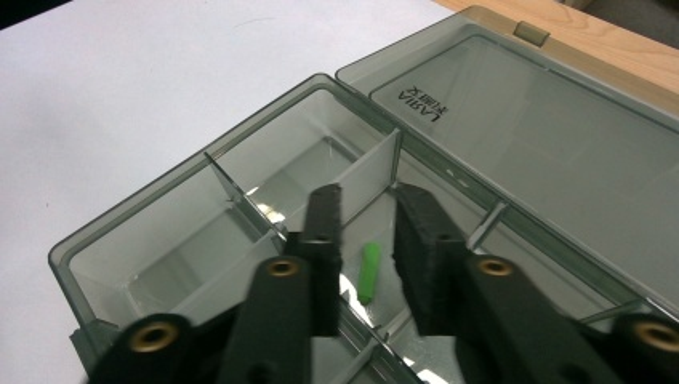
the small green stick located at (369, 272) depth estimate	15 cm
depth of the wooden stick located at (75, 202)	not in this picture
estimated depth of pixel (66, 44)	25 cm
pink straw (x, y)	not in this picture
